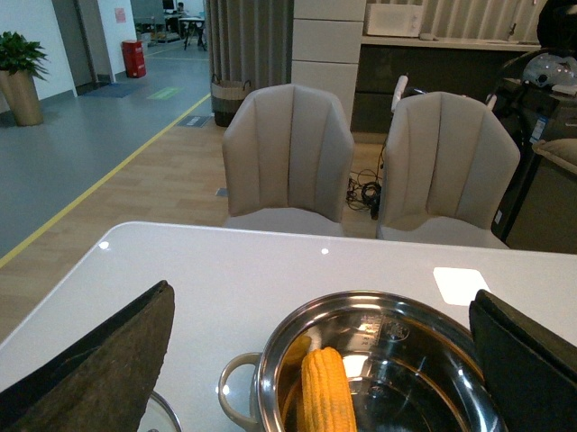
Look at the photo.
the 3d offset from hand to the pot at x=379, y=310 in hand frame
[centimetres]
right: 9.5 centimeters, down: 22.3 centimeters, forward: 22.4 centimeters
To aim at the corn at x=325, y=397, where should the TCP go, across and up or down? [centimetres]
right: 2.9 centimeters, down: 25.1 centimeters
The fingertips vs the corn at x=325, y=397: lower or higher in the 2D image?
higher
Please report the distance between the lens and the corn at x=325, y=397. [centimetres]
34.6 centimeters
